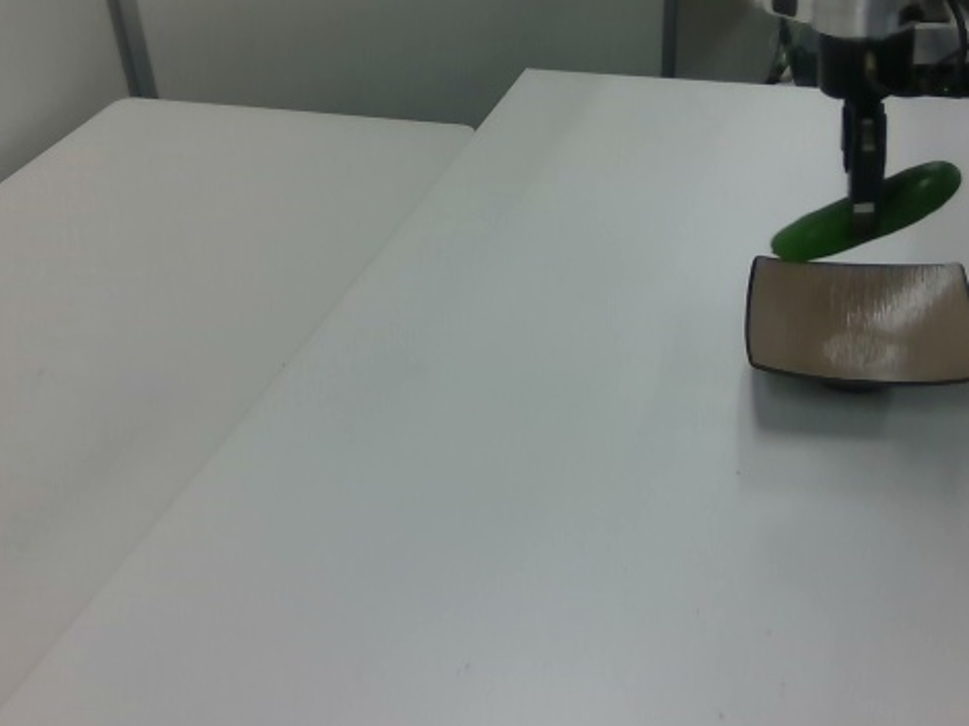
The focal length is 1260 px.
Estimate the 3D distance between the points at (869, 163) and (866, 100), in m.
0.052
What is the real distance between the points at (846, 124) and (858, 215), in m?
0.080
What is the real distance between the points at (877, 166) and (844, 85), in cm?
7.1
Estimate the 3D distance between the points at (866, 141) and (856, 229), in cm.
9.4
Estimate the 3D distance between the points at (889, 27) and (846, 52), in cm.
3.9
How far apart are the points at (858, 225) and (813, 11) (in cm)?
19.0
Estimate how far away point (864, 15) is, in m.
0.986
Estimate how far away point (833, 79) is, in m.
1.036
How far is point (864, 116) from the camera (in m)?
1.038
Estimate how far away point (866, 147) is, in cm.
102.8
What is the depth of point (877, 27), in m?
0.990
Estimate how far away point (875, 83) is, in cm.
102.2
